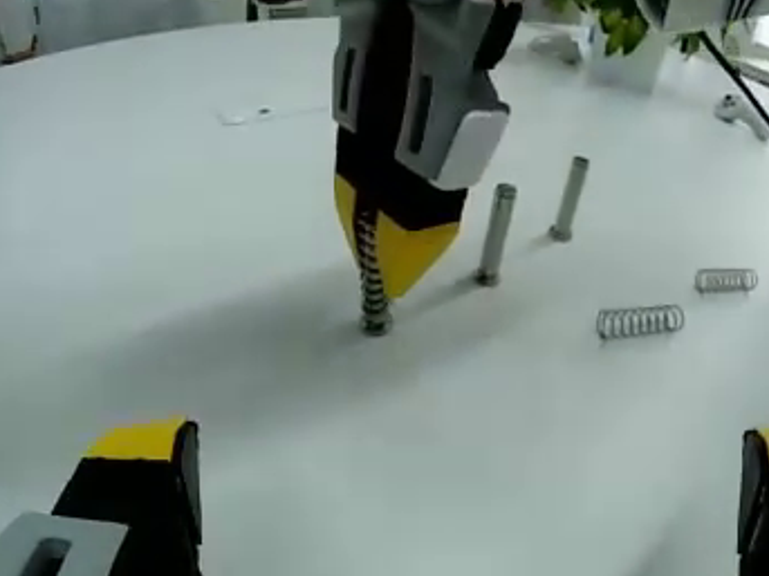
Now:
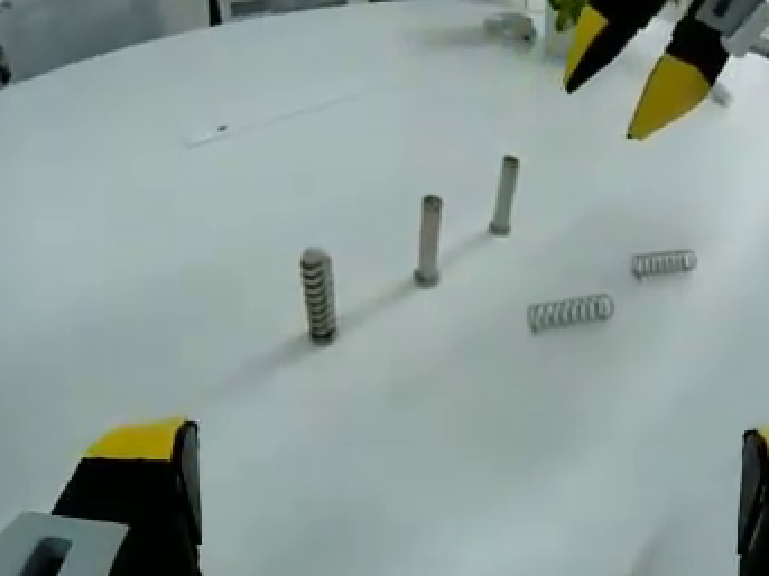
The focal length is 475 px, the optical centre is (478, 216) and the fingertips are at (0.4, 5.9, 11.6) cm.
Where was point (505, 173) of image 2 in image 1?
[574, 174]
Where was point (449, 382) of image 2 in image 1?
[513, 386]
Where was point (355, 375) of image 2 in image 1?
[408, 372]
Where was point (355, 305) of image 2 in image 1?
[410, 299]
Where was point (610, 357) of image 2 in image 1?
[675, 370]
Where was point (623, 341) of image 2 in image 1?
[688, 354]
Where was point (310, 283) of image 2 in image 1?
[370, 269]
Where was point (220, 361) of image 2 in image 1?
[251, 348]
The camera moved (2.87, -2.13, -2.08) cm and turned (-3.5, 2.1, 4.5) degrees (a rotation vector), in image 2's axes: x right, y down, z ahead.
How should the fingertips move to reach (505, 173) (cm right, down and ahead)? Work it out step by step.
Same point in image 1: (574, 174)
Lens distortion: small
Without the rotation = (574, 174) rotated by (3.5, -2.1, -4.5) degrees = (552, 138)
Shift in x = 552 − 505 = 47 px
Pixels from centre = 552 − 478 = 74 px
Depth = (focal length × move right − pixels from centre × move ahead) / shift = (475 × 2.87 − 74 × (-2.08)) / 47 = (1363.25 − (-153.92)) / 47 = 1517.17 / 47 = 32.3 cm
Right of the camera = (x − centre x) × depth / focal length = (505 − 478) × 32.3 / 475 = 1.8 cm
Down from the camera = (y − centre y) × depth / focal length = (173 − 216) × 32.3 / 475 = -2.9 cm
From the fingertips = (right, down, depth) − fingertips = (1.8, -2.9, 32.3) − (0.4, 5.9, 11.6) = (1.4, -8.8, 20.7) cm
Between the fingers? no
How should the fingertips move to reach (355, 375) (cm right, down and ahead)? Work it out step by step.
Same point in image 1: (408, 372)
Lens distortion: too large to triangulate
Depth by eye ≈ 22.8 cm
Right of the camera ≈ -6.3 cm
Down from the camera ≈ 8.1 cm
From the fingertips = (right, down, depth) − fingertips = (-6.3, 8.1, 22.8) − (0.4, 5.9, 11.6) = (-6.7, 2.2, 11.2) cm
Between the fingers? no
